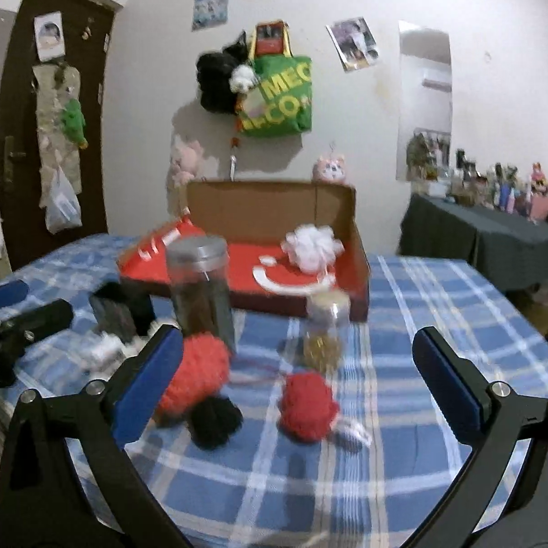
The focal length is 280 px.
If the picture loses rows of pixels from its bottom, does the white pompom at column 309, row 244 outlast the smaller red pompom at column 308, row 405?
yes
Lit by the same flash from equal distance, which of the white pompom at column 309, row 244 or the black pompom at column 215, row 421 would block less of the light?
the black pompom
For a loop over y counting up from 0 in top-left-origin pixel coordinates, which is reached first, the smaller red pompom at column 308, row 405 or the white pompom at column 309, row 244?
the white pompom
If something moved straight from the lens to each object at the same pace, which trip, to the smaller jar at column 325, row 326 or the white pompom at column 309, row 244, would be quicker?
the smaller jar
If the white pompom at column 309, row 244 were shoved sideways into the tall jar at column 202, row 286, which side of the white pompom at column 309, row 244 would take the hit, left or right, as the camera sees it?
left
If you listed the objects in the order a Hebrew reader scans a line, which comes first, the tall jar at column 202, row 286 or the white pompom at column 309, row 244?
the white pompom
